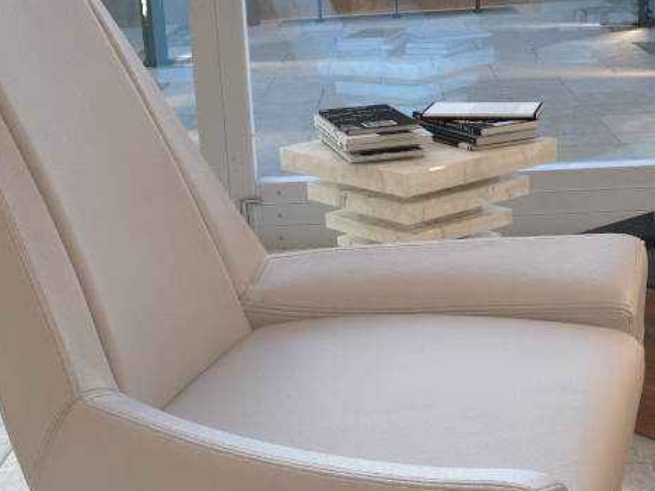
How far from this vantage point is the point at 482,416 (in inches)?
64.0

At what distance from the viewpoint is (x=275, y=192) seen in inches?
159

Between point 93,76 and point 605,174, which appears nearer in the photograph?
point 93,76

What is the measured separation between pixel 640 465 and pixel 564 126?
1.80 metres

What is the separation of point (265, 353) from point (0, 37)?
623 millimetres

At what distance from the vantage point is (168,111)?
80.1 inches

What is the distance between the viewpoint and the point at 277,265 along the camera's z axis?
6.92 ft

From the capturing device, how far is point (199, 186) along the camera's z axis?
6.63 ft

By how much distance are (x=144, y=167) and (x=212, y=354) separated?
0.32 meters

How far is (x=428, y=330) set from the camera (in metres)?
1.96

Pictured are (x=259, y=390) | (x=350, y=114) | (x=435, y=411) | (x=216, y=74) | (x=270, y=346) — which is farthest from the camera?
(x=216, y=74)

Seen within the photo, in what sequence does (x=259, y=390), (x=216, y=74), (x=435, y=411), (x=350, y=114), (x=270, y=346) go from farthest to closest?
1. (x=216, y=74)
2. (x=350, y=114)
3. (x=270, y=346)
4. (x=259, y=390)
5. (x=435, y=411)

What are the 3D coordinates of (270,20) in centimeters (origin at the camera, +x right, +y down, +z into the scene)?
(-18, -71, 396)

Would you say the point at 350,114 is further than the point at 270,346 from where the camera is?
Yes

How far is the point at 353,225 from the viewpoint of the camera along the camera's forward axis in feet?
10.2

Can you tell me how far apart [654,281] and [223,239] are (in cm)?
91

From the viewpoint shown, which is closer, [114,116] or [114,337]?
[114,337]

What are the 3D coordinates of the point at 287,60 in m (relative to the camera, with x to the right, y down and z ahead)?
(-0.13, -0.59, 3.99)

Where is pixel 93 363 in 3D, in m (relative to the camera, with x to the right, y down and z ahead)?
(-0.31, 0.16, 1.61)

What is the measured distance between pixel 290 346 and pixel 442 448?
0.46m

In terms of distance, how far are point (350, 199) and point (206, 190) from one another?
40.7 inches

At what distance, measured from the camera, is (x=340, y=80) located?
400cm

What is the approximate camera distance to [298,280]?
207 cm
